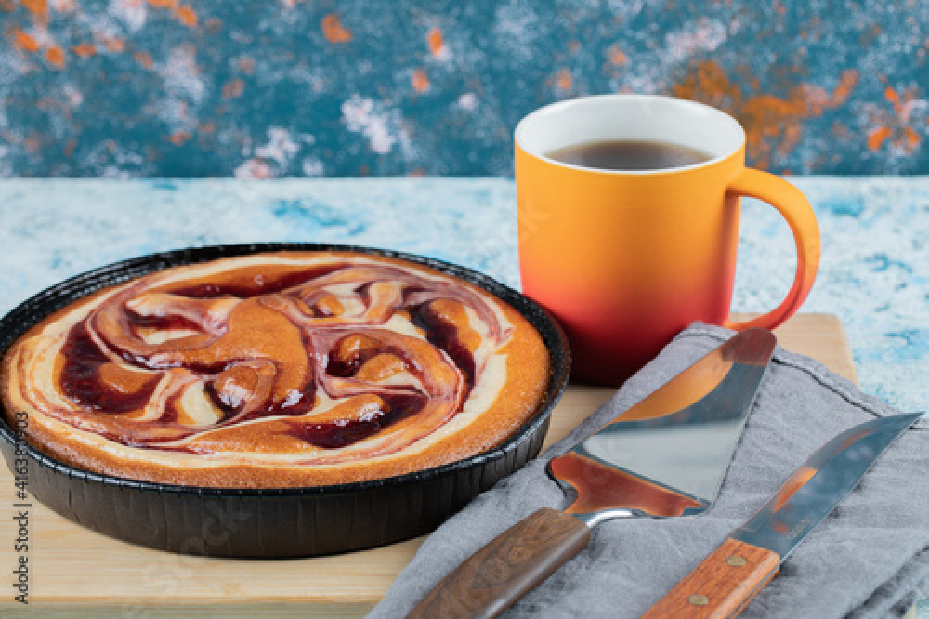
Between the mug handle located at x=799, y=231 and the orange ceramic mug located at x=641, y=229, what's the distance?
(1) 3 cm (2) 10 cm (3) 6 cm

(3)

